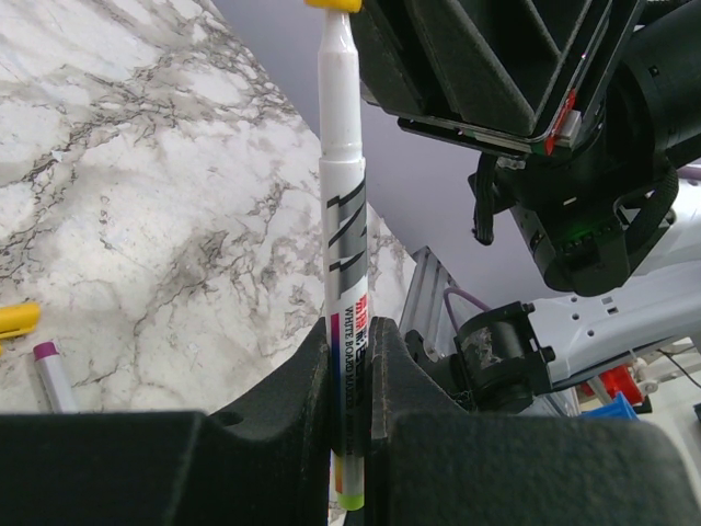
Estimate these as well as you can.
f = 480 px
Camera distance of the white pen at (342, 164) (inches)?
3.8 inches
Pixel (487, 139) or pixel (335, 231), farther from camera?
pixel (487, 139)
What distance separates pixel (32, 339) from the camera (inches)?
9.6 inches
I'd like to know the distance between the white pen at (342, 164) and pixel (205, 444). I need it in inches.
2.8 inches
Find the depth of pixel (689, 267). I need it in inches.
14.9 inches
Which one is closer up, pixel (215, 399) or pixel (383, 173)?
pixel (215, 399)
